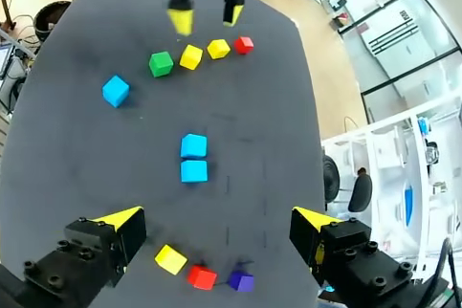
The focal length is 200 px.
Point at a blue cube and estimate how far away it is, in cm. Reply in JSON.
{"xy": [194, 172], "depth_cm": 28.7}
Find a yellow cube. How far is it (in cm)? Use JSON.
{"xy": [168, 258], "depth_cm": 23.1}
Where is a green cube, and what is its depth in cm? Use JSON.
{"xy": [160, 62], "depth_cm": 30.2}
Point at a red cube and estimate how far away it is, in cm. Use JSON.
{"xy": [201, 277], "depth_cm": 24.2}
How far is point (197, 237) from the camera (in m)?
0.290
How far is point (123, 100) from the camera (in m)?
0.286
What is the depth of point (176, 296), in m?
0.241
